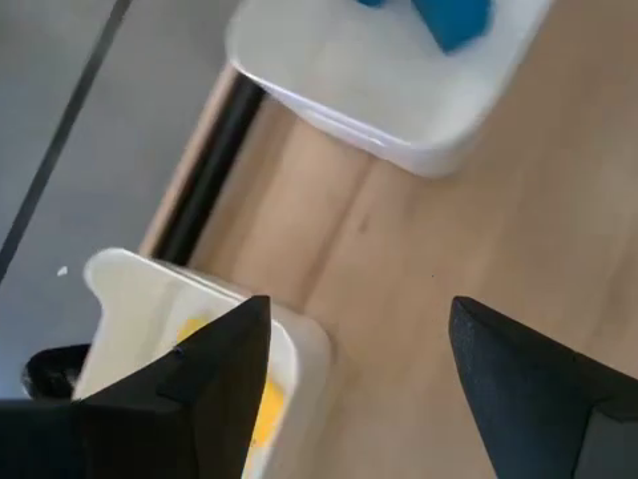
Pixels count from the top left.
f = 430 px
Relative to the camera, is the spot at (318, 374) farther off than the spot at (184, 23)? No.
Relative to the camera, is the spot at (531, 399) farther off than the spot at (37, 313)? No.
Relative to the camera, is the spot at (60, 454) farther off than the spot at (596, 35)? No.
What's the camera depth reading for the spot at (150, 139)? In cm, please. Seen from the camera, the spot at (150, 139) lies at a depth of 147.2 cm.
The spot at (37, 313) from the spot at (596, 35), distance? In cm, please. The spot at (596, 35) lies at a distance from the spot at (37, 313) of about 178.3 cm.
